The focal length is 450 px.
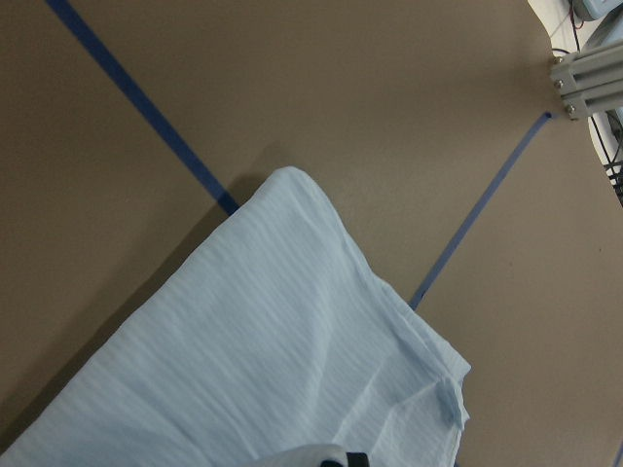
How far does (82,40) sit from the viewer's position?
10.17 inches

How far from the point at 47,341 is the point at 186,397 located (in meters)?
0.086

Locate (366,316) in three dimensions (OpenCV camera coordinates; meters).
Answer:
(0.043, 0.063, 0.356)

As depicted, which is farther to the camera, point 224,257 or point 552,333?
point 552,333

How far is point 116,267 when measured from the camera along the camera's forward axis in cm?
26.5

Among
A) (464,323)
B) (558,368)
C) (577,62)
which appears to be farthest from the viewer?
(558,368)

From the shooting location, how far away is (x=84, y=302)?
255 mm

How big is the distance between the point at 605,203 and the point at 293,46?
0.460m

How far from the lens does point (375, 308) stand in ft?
1.188

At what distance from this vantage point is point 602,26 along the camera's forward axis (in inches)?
29.94

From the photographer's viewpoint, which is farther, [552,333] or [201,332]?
[552,333]

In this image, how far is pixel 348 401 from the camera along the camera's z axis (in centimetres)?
34.5

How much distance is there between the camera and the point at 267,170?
0.318m

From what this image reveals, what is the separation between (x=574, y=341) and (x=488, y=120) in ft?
0.911

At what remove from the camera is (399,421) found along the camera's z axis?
37.3 centimetres

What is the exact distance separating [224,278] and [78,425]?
11.5 centimetres

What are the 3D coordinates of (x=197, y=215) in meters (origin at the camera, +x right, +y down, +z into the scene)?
(-0.074, -0.013, 0.292)

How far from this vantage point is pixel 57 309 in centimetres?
24.9

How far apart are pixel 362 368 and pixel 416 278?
0.091m

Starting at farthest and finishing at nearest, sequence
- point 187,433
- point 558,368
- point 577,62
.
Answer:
point 558,368 > point 577,62 > point 187,433

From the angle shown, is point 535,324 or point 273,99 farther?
point 535,324

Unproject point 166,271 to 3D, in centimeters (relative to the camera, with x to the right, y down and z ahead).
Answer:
(-9.0, 2.2, 28.0)

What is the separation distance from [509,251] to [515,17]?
0.804 ft
